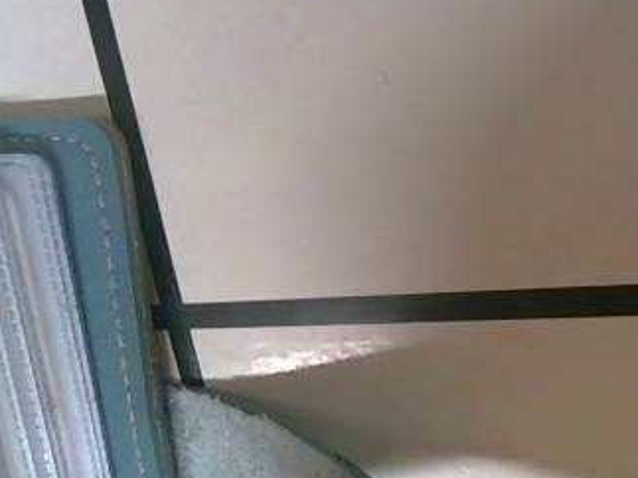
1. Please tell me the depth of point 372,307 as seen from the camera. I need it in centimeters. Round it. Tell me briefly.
Estimated at 10 cm.
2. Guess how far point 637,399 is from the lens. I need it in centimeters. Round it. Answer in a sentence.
The camera is 9 cm from point 637,399.
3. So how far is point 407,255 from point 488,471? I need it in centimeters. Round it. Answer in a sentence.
I get 3 cm.
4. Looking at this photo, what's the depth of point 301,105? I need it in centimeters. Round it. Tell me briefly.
Close to 10 cm.
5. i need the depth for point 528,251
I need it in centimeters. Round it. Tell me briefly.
9 cm from the camera.
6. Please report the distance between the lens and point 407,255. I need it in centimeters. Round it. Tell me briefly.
Roughly 10 cm.
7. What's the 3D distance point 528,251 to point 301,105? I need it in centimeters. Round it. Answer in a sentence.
I get 3 cm.
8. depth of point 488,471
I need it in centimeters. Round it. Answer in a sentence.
It's roughly 10 cm from the lens.
